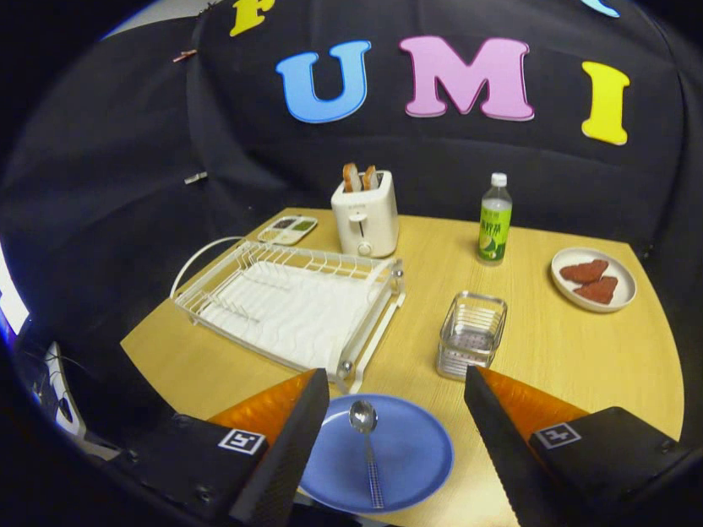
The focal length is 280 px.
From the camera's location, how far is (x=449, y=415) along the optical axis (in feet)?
0.914

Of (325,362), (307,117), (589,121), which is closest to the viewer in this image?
(325,362)

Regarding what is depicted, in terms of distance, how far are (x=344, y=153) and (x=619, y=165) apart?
85.0 cm

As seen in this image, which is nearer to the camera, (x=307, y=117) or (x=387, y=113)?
(x=387, y=113)

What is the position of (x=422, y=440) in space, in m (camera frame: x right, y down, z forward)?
(0.072, 0.237, 0.251)

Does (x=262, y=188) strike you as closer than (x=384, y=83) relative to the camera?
No

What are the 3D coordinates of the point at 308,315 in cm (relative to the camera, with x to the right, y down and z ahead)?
(-7.7, 10.3, 47.5)

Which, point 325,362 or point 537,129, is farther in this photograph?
point 537,129

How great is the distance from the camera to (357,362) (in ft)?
1.237

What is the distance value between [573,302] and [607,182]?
50.4cm

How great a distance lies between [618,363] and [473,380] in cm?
36.6

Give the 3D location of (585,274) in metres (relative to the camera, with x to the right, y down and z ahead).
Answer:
(0.450, 0.025, 0.396)

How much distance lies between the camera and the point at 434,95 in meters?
0.579

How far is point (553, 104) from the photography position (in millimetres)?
453

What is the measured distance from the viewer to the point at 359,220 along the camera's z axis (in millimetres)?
528

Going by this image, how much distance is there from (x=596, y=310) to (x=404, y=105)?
0.722 meters

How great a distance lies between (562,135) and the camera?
1.630ft

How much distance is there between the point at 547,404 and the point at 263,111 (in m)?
1.051

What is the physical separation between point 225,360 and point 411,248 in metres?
0.473

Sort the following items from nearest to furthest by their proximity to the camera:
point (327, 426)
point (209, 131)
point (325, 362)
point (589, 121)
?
point (327, 426) < point (325, 362) < point (589, 121) < point (209, 131)

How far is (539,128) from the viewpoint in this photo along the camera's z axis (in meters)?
0.516

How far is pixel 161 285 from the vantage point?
0.923 metres

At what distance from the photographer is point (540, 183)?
60.8 cm
